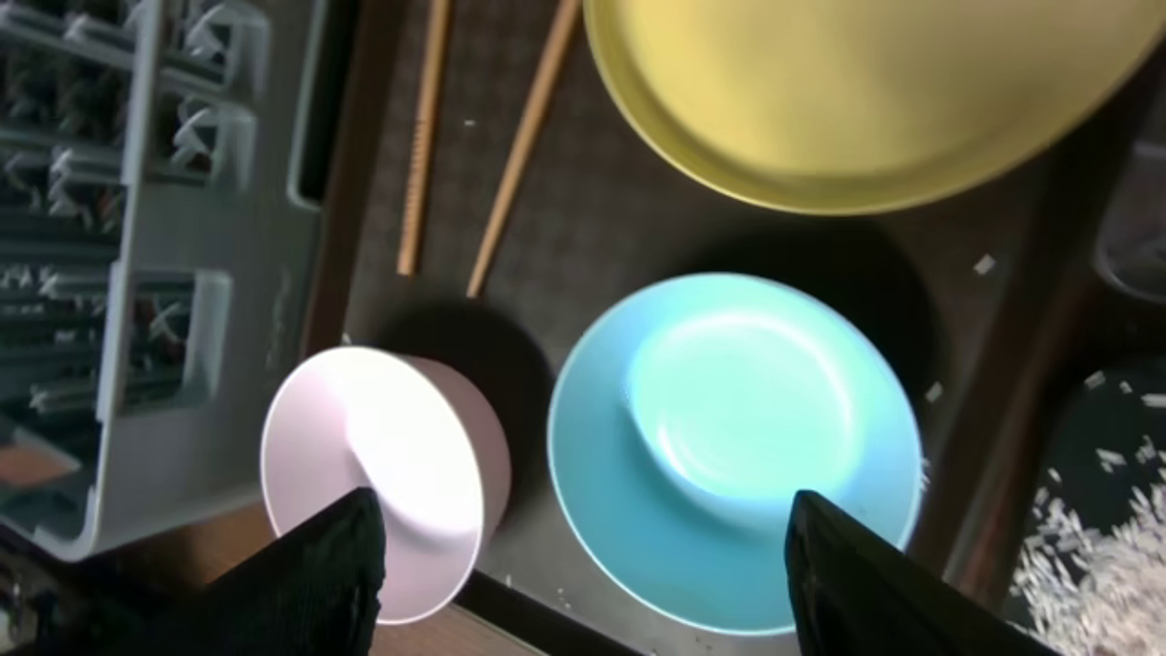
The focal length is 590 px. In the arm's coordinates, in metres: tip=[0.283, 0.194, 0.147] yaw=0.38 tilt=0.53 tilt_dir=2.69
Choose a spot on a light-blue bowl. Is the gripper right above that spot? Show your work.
Light-blue bowl: pixel (731, 403)
Going straight down, the gripper lands at: (720, 398)
Gap right in the picture ~ 0.004 m
Gap up in the picture ~ -0.001 m
Picture right, in the arm's axes = (cos(yaw), sin(yaw)) = (cos(0.38), sin(0.38)) = (0.929, 0.371)
Picture up, in the arm's axes = (-sin(yaw), cos(yaw)) = (-0.371, 0.929)
Move = gap right * picture right + gap up * picture up = 0.004 * (0.929, 0.371) + (-0.001) * (-0.371, 0.929) = (0.004, 0.001) m
New position = tip + move = (0.283, 0.194) + (0.004, 0.001) = (0.287, 0.195) m
Distance to move = sqrt(0.004**2 + 0.001**2) = 0.004 m
Lined up (within 0.02 m)? 0.004 < 0.02, so yes
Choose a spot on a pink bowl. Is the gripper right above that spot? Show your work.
Pink bowl: pixel (367, 399)
Going straight down, the gripper lands at: (720, 398)
Gap right in the picture ~ -0.176 m
Gap up in the picture ~ -0.012 m
Picture right, in the arm's axes = (cos(yaw), sin(yaw)) = (cos(0.38), sin(0.38)) = (0.929, 0.371)
Picture up, in the arm's axes = (-sin(yaw), cos(yaw)) = (-0.371, 0.929)
Move = gap right * picture right + gap up * picture up = -0.176 * (0.929, 0.371) + (-0.012) * (-0.371, 0.929) = (-0.159, -0.076) m
New position = tip + move = (0.283, 0.194) + (-0.159, -0.076) = (0.124, 0.118) m
Distance to move = sqrt((-0.159)**2 + (-0.076)**2) = 0.176 m
Lined up (within 0.02 m)? 0.176 >= 0.02, so no
